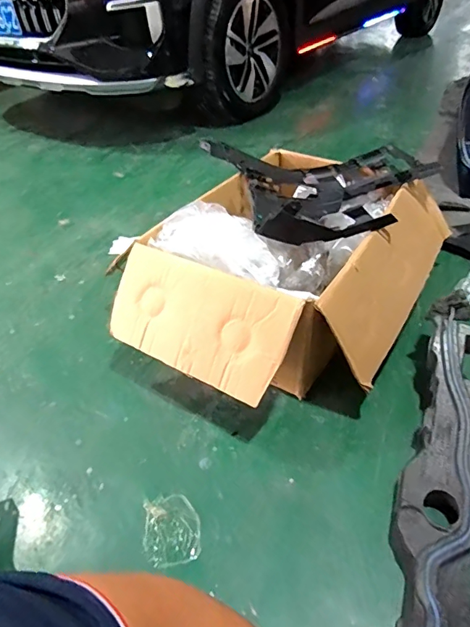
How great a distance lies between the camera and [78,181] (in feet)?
6.790

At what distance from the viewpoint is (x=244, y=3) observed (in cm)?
223.4

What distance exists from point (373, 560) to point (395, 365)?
0.471m

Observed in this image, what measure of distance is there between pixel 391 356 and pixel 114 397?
2.243ft

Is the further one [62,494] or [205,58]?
[205,58]

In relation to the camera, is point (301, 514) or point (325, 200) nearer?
point (301, 514)

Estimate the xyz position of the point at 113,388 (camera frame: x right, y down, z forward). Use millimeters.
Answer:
(-297, 183, 1087)

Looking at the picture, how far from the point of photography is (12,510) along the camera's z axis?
871mm

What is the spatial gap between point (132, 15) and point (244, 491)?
2.045m

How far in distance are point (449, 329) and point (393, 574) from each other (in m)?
0.493

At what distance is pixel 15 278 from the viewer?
149.8 centimetres

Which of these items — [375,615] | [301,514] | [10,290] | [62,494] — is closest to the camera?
[375,615]

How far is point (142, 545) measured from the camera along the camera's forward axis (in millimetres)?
802

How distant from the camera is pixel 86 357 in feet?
3.824

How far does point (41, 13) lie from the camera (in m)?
2.012

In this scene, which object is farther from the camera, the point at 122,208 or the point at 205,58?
the point at 205,58

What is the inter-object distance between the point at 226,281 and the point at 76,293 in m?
0.661

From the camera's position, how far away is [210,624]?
338 mm

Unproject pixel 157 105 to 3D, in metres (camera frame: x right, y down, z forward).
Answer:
(-0.433, -1.162, 2.472)

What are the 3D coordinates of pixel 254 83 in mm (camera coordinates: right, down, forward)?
(113, -1308, 2516)

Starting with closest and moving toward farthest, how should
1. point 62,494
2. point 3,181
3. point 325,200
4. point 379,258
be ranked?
point 62,494 → point 379,258 → point 325,200 → point 3,181

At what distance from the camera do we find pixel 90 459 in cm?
94.3

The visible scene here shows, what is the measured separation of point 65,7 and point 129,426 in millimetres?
1970
